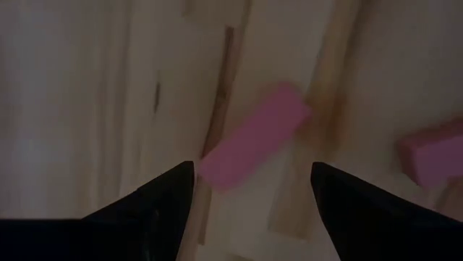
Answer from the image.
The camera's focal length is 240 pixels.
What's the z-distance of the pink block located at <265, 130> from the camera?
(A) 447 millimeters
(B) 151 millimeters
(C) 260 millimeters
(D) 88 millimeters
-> B
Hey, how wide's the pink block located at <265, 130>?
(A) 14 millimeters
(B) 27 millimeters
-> B
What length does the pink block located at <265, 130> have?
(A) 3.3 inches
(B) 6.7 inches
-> A
